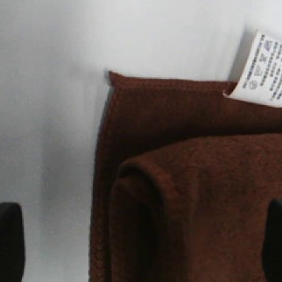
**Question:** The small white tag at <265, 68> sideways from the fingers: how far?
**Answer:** 0.053 meters right

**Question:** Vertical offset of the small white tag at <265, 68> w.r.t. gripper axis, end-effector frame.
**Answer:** 0.027 meters up

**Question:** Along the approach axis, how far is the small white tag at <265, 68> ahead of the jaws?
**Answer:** ~0.077 meters

